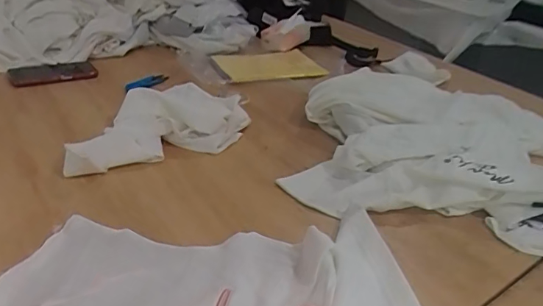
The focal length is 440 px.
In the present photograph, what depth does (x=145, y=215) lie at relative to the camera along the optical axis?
0.58 meters

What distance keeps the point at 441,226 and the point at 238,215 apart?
0.918 feet

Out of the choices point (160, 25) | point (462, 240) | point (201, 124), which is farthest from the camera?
point (160, 25)

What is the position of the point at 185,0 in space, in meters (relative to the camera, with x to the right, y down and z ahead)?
(-0.232, -0.413, 1.199)

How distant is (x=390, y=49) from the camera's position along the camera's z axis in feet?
4.28

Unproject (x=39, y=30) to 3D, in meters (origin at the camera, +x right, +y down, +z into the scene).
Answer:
(-0.538, -0.284, 1.026)

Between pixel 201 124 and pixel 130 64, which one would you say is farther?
pixel 130 64

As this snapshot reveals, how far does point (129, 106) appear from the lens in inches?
28.59

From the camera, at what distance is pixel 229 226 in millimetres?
571

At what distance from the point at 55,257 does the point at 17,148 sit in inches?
10.92

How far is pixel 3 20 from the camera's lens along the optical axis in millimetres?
990

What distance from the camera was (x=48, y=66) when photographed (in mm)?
989

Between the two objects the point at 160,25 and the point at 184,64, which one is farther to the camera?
the point at 160,25

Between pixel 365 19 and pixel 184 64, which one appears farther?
pixel 365 19

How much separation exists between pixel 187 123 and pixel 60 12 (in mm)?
550

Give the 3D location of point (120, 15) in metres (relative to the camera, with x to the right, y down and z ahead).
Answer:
(-0.380, -0.345, 1.114)

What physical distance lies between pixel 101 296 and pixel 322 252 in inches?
9.60

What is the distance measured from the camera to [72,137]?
74.8 centimetres

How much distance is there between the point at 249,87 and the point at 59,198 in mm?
506

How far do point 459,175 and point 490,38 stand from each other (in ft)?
3.95

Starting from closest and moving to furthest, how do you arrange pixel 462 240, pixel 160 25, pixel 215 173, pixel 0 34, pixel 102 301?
pixel 102 301, pixel 462 240, pixel 215 173, pixel 0 34, pixel 160 25

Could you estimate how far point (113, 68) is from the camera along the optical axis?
1.06m

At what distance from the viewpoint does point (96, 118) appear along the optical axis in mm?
813
